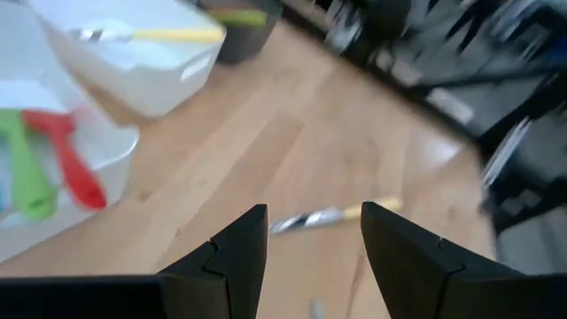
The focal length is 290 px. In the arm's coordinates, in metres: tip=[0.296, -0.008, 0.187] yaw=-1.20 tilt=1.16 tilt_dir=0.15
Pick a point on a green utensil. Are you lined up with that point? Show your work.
Green utensil: at (34, 191)
Where the gripper would land if it went straight down: below the image
Error right in the image ≈ -0.117 m
Error up in the image ≈ 0.033 m
Image right, in the arm's axes = (cos(yaw), sin(yaw)) = (cos(-1.20), sin(-1.20)) = (0.362, -0.932)
Image up, in the arm's axes = (-sin(yaw), cos(yaw)) = (0.932, 0.362)
Move = error right × image right + error up × image up = -0.117 × (0.362, -0.932) + 0.033 × (0.932, 0.362) = (-0.012, 0.121) m
Target = tip + move = (0.296, -0.008) + (-0.012, 0.121) = (0.284, 0.113) m
Length of the move = √((-0.012)² + 0.121²) = 0.122 m
Lined up (within 0.02 m)? 0.122 ≥ 0.02, so no
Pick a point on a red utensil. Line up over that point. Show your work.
Red utensil: at (54, 124)
Where the gripper would land if it went straight down: below the image
Error right in the image ≈ -0.159 m
Error up in the image ≈ 0.130 m
Image right, in the arm's axes = (cos(yaw), sin(yaw)) = (cos(-1.20), sin(-1.20)) = (0.362, -0.932)
Image up, in the arm's axes = (-sin(yaw), cos(yaw)) = (0.932, 0.362)
Move = error right × image right + error up × image up = -0.159 × (0.362, -0.932) + 0.130 × (0.932, 0.362) = (0.064, 0.195) m
Target = tip + move = (0.296, -0.008) + (0.064, 0.195) = (0.360, 0.187) m
Length of the move = √(0.064² + 0.195²) = 0.205 m
Lined up before moving (within 0.02 m)? 0.205 ≥ 0.02, so no
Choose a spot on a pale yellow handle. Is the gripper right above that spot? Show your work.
Pale yellow handle: at (211, 35)
Where the gripper would land if it went straight down: below the image
Error right in the image ≈ -0.067 m
Error up in the image ≈ 0.314 m
Image right, in the arm's axes = (cos(yaw), sin(yaw)) = (cos(-1.20), sin(-1.20)) = (0.362, -0.932)
Image up, in the arm's axes = (-sin(yaw), cos(yaw)) = (0.932, 0.362)
Move = error right × image right + error up × image up = -0.067 × (0.362, -0.932) + 0.314 × (0.932, 0.362) = (0.268, 0.176) m
Target = tip + move = (0.296, -0.008) + (0.268, 0.176) = (0.564, 0.168) m
Length of the move = √(0.268² + 0.176²) = 0.321 m
Lined up (within 0.02 m)? 0.321 ≥ 0.02, so no
